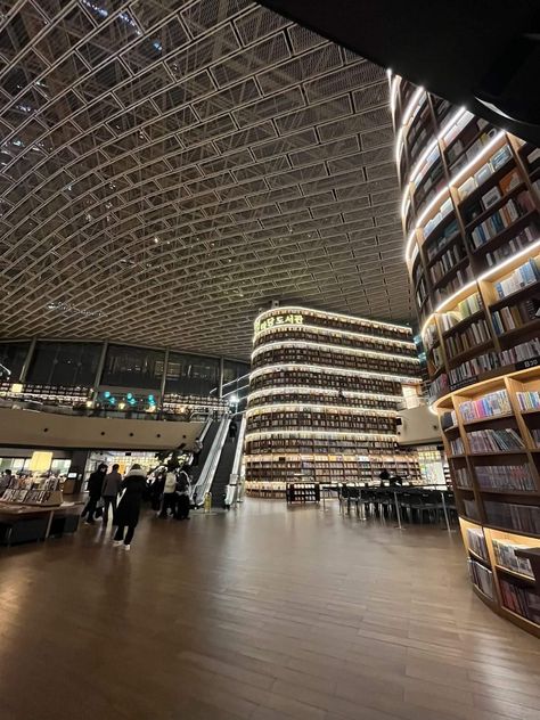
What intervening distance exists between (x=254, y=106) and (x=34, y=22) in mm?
5644

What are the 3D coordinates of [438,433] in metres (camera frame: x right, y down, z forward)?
(5.92, 2.59, 10.73)

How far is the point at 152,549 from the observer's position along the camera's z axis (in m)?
4.60

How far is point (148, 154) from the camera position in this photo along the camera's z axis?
37.1 ft

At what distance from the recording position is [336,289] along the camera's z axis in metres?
18.8

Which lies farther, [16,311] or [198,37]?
[16,311]

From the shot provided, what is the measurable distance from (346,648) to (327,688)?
46 centimetres

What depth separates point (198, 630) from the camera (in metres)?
2.28

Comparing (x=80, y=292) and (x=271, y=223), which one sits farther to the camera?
(x=80, y=292)

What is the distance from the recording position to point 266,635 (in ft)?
7.30

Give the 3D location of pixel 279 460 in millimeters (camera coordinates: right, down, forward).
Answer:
(461, 4805, 14516)

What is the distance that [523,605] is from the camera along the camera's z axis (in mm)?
2303

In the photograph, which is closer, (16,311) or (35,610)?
(35,610)

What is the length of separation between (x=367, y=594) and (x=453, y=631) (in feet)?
2.88

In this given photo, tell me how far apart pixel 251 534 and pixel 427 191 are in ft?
20.4

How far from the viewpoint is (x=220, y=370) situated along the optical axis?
29.0m

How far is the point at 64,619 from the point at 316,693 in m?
2.04

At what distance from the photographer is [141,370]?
2636 cm

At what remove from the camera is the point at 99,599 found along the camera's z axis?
2795 millimetres

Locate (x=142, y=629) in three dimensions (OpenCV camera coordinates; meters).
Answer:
(-0.95, 2.01, 2.28)

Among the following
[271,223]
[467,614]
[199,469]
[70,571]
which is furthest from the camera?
[271,223]

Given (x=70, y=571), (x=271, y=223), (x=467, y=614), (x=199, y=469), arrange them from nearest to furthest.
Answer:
(x=467, y=614) < (x=70, y=571) < (x=199, y=469) < (x=271, y=223)

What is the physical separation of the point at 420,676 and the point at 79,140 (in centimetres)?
1486
